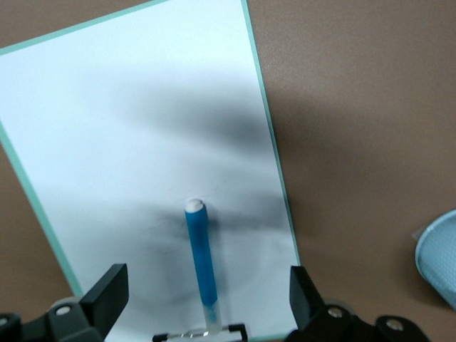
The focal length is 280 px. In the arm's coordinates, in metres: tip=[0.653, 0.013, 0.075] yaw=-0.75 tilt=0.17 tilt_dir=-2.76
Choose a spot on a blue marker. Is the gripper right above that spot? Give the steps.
Blue marker: at (195, 208)
Where the gripper would land: (222, 218)
Error right in the picture ≈ -0.021 m
Error up in the picture ≈ 0.013 m
Picture right, in the arm's axes = (cos(yaw), sin(yaw)) = (cos(-0.75), sin(-0.75)) = (0.732, -0.682)
Picture up, in the arm's axes = (-sin(yaw), cos(yaw)) = (0.682, 0.732)
Move = error right · picture right + error up · picture up = -0.021 · (0.732, -0.682) + 0.013 · (0.682, 0.732) = (-0.007, 0.024) m
Goal = tip + move = (0.653, 0.013) + (-0.007, 0.024) = (0.646, 0.037) m
Distance to move = √((-0.007)² + 0.024²) = 0.025 m
Lined up (within 0.02 m)? 0.025 ≥ 0.02, so no
